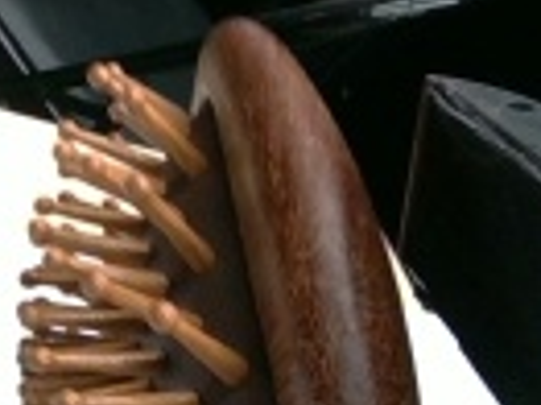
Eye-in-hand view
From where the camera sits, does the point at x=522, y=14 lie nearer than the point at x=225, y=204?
No.
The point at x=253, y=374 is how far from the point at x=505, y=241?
3.0 cm.
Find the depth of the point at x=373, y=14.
69.4 cm.
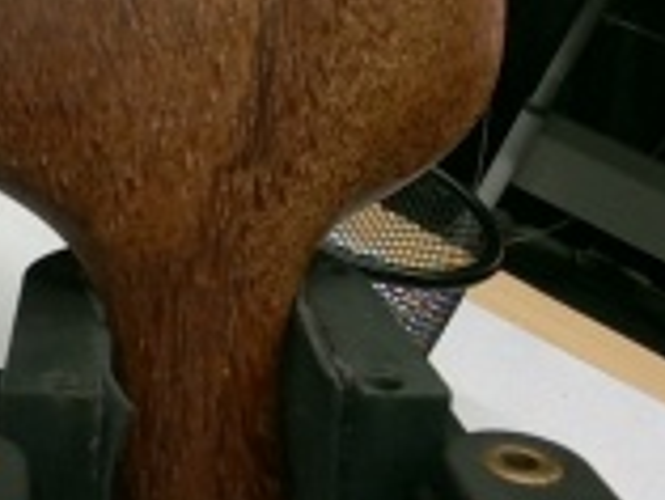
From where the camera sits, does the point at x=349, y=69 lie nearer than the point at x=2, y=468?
No.
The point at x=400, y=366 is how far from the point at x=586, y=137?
179.1 cm.
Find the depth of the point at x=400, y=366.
7.9 cm.
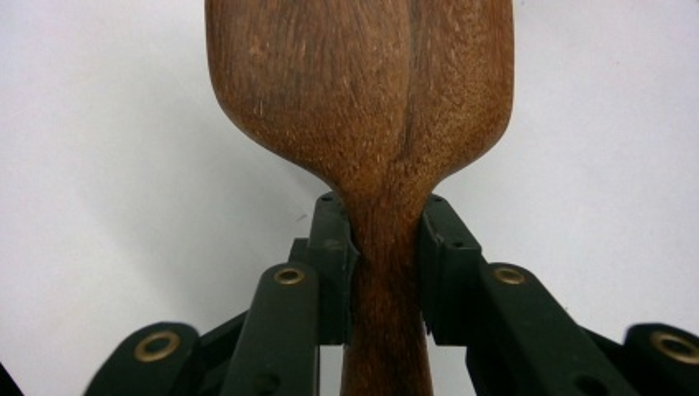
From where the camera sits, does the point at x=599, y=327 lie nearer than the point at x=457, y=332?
No.
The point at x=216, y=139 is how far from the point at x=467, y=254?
14.3 cm.
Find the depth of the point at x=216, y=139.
17.6 cm.
